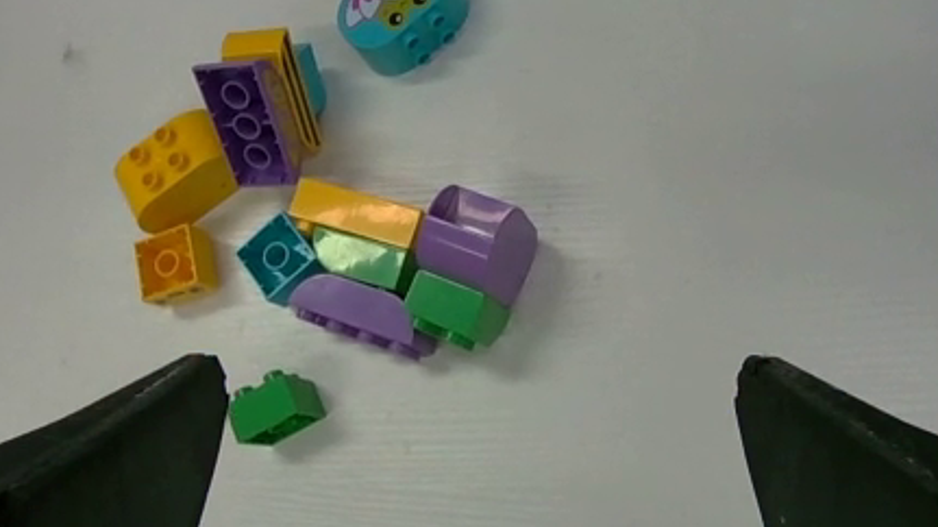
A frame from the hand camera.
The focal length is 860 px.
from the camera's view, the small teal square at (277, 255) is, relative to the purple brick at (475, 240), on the left.
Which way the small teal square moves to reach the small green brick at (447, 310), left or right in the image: right.
